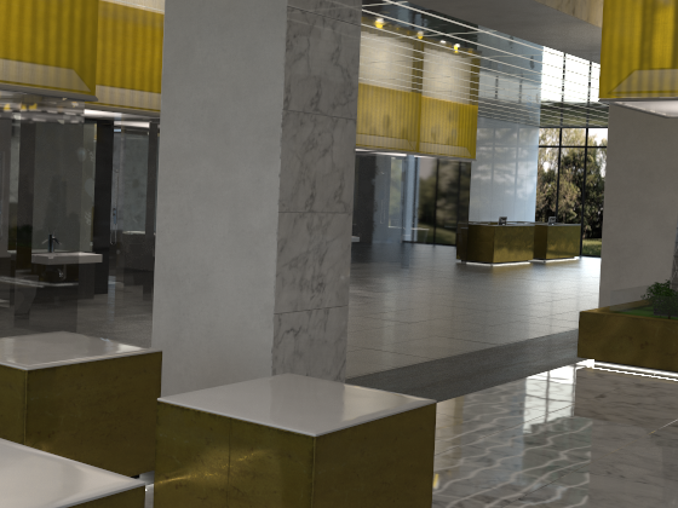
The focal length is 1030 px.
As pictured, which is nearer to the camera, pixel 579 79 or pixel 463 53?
pixel 463 53

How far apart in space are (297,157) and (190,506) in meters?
4.44

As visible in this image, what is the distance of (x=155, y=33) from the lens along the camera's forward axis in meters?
19.5

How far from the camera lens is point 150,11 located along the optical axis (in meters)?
19.3

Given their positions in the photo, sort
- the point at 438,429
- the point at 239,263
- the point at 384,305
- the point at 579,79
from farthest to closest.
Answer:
the point at 579,79, the point at 384,305, the point at 438,429, the point at 239,263

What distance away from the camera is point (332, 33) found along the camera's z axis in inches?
420

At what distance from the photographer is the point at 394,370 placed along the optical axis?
605 inches

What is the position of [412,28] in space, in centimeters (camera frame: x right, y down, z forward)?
(144, -454, 2100)

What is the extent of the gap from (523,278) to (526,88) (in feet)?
19.9

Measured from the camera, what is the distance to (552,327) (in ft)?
71.4

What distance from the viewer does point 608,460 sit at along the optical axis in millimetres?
10941

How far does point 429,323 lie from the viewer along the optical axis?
21150mm

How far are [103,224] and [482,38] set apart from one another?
9.15 metres

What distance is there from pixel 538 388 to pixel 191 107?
672 cm

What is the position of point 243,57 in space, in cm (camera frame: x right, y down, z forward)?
(-96, -197, 1027)

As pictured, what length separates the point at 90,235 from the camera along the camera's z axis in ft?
70.5

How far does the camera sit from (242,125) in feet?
33.8

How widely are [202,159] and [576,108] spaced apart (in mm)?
30166

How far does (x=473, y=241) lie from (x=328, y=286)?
29.7 m

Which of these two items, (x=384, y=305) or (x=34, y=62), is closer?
(x=34, y=62)

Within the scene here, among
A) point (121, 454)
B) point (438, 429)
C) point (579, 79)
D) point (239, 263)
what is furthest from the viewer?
point (579, 79)

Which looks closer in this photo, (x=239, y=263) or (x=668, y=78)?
(x=239, y=263)

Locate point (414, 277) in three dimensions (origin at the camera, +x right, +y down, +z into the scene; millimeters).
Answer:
(2214, 705, 32197)
